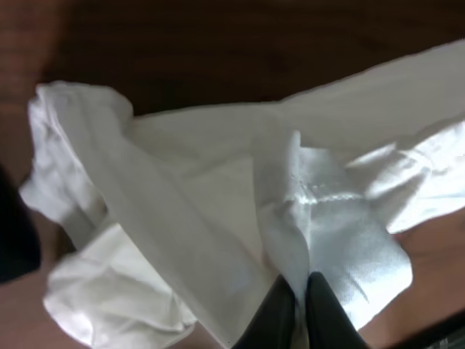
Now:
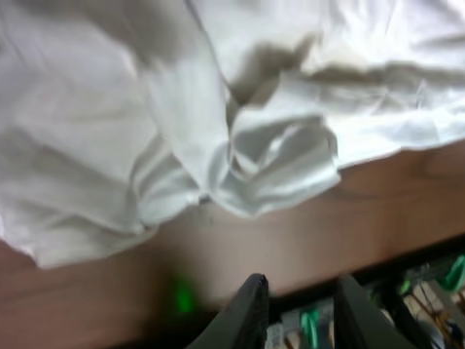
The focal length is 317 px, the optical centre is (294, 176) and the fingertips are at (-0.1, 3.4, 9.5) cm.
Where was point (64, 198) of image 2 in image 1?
[133, 309]
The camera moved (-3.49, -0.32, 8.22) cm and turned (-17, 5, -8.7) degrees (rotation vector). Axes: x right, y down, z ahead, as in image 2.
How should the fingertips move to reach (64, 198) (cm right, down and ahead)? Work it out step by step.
In image 1: (133, 309)
Lens distortion: small
Without the rotation = (133, 309) rotated by (17, -5, 8.7) degrees = (97, 185)
Shift in x = 97 - 64 = 33 px
Pixels from centre = 97 - 294 = -197 px
Depth = (focal length * move right - pixels from centre * move ahead) / shift = (317 * (-3.49) - (-197) * 8.22) / 33 = (-1106.33 - (-1619.34)) / 33 = 513.01 / 33 = 15.5 cm
Right of the camera ≈ -11.4 cm
Down from the camera ≈ 1.1 cm
From the fingertips = (right, down, depth) - fingertips = (-11.4, 1.1, 15.5) - (-0.1, 3.4, 9.5) = (-11.3, -2.3, 6.0) cm
Between the fingers? no
